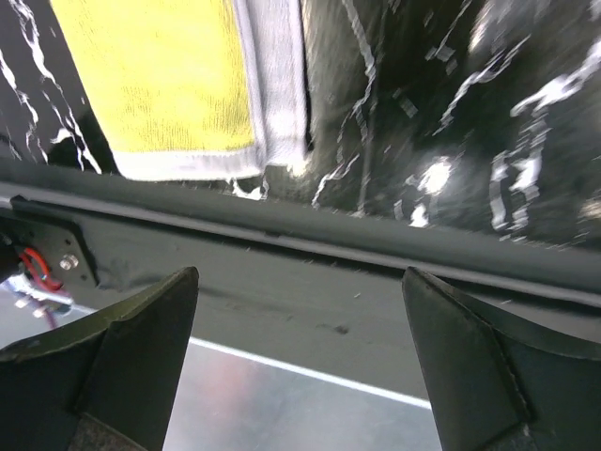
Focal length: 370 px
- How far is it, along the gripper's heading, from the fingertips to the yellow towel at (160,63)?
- 10.9 cm
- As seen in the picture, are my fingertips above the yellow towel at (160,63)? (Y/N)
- N
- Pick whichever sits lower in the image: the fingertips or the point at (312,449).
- the point at (312,449)
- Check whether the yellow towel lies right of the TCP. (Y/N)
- N
